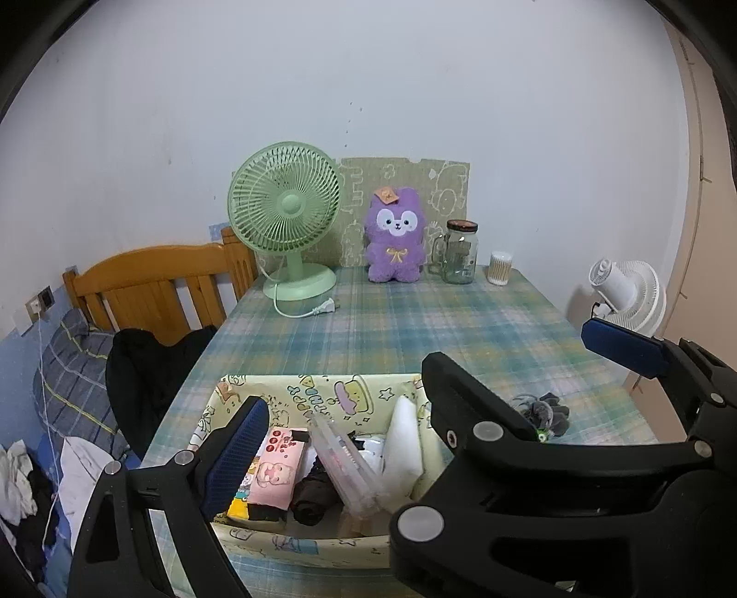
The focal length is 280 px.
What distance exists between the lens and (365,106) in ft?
1.696

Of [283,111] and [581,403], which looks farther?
[283,111]

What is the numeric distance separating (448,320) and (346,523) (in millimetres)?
395

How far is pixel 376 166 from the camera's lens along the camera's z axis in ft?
1.976

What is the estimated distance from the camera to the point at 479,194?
63.6cm

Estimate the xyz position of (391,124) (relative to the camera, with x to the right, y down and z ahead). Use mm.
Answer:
(47, -461, 545)

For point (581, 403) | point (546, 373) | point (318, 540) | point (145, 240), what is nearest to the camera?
point (318, 540)

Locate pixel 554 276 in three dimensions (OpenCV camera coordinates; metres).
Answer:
(0.582, -0.143, 0.757)

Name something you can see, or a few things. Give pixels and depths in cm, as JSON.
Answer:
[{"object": "pink packet", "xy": [276, 466], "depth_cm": 22.5}, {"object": "yellow cartoon box", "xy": [295, 391], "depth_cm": 25.2}]

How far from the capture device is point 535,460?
4.4 centimetres

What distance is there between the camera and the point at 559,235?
2.247ft

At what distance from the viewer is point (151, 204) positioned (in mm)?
588

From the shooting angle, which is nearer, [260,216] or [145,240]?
[260,216]

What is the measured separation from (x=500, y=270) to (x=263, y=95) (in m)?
0.717

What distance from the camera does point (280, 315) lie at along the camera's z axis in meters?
0.533

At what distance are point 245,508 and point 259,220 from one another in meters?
0.435

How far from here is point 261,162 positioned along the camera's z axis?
0.398 meters

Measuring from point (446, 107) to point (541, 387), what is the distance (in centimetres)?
63.3
